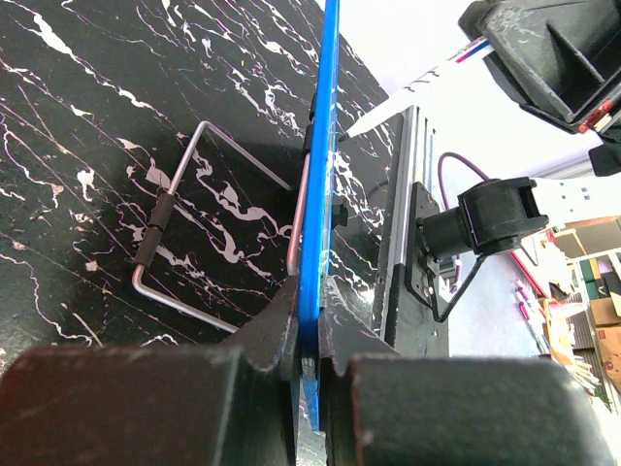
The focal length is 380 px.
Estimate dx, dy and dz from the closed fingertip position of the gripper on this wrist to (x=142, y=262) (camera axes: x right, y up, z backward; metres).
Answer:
(-0.106, 0.003, -0.090)

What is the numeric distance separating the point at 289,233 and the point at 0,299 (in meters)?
0.22

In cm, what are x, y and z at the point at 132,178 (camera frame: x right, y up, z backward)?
(-12.2, 4.0, -25.5)

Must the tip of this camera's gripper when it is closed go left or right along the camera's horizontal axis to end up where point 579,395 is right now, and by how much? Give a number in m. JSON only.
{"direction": "right", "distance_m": 0.025}

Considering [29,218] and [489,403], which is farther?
[29,218]

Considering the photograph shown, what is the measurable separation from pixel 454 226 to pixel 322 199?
1.373 feet

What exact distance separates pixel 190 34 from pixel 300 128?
140 millimetres

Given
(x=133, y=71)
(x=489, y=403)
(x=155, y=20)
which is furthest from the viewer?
(x=155, y=20)

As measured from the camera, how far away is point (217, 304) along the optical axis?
0.27 metres

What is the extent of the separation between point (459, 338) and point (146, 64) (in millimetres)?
506

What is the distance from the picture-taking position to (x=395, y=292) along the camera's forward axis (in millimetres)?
453

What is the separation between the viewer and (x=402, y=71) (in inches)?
26.07

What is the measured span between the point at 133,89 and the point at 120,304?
0.16 metres

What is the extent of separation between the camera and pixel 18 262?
19.4 cm

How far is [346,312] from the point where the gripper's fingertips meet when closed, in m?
0.05

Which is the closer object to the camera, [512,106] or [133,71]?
[133,71]

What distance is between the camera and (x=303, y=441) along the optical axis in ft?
0.95

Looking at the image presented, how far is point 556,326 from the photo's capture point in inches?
35.71

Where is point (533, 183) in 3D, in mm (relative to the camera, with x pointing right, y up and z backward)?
(262, 62, -444)

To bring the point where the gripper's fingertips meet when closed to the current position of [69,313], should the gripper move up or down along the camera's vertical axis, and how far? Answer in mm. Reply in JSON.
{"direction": "down", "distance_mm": 22}

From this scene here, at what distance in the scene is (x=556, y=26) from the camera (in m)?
0.19

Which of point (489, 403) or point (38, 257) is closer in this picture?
point (489, 403)

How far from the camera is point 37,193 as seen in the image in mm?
210

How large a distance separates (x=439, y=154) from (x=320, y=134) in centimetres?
65.6

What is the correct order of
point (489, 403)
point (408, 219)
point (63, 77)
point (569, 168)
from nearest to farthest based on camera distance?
point (489, 403) < point (63, 77) < point (408, 219) < point (569, 168)

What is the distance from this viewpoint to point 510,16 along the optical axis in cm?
18.1

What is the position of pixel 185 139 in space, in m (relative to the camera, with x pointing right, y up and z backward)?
(-0.100, 0.077, -0.298)
